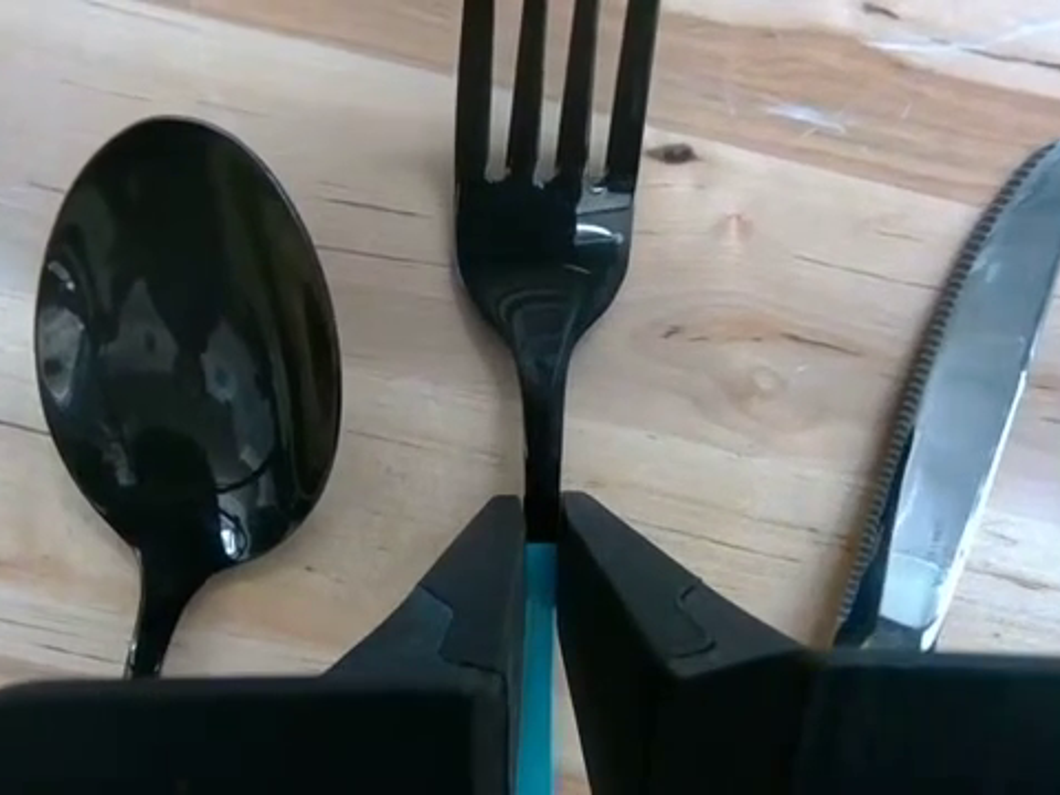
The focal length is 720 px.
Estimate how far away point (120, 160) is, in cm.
7.9
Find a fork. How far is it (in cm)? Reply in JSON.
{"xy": [544, 230], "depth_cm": 9.8}
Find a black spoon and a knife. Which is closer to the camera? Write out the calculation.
Black spoon: pixel (184, 316), depth ≈ 8.4 cm
Knife: pixel (966, 383), depth ≈ 10.6 cm
Compare the depths: 8.4 < 10.6
Closer: black spoon
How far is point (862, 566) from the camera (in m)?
0.110
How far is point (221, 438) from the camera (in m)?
0.091
